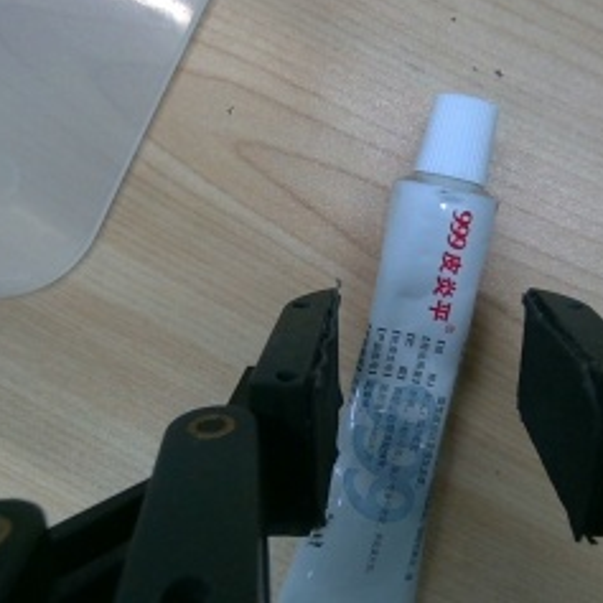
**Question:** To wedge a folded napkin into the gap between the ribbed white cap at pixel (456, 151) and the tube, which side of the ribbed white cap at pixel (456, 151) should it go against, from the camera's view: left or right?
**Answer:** left

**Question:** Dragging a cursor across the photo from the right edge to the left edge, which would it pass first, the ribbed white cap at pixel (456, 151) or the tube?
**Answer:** the ribbed white cap

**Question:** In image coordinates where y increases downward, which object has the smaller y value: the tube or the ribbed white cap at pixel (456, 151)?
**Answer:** the ribbed white cap

